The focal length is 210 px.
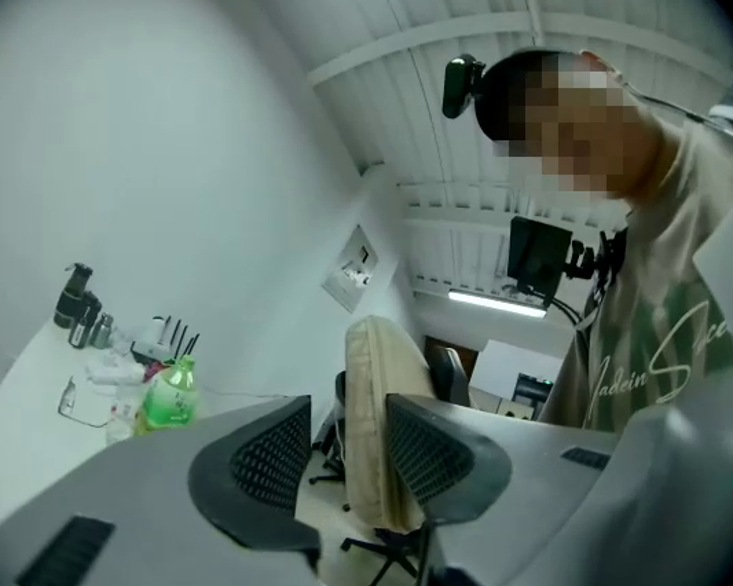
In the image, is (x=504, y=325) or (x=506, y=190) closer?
(x=506, y=190)

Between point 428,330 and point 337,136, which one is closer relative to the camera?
point 337,136

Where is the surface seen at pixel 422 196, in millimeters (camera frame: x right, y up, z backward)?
(578, 980, -1985)

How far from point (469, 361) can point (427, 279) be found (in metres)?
2.350

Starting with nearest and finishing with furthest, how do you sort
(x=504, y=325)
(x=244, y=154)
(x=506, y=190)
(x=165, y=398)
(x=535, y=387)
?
(x=165, y=398) → (x=244, y=154) → (x=506, y=190) → (x=504, y=325) → (x=535, y=387)

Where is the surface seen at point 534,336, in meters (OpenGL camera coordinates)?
(2.712, -0.680, -2.862)

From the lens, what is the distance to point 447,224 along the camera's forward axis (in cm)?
198.6

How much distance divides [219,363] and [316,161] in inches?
59.01

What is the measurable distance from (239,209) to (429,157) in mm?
1521

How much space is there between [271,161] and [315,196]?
1.319 feet

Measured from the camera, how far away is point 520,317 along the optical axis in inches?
115.25

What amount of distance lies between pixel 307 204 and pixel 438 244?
1.746 m

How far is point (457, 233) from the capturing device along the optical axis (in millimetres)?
2208

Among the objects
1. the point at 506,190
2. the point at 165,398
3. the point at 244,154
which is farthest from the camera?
the point at 506,190

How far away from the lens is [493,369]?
12.831ft

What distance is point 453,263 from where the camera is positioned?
8.953ft

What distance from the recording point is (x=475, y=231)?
6.813 feet

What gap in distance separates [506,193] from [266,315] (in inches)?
83.17

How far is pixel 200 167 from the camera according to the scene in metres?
0.756

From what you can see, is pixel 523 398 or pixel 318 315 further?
pixel 523 398

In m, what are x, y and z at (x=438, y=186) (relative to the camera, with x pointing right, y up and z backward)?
(0.678, 0.997, -1.802)

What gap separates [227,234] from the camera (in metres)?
0.961

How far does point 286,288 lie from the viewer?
133.2 centimetres
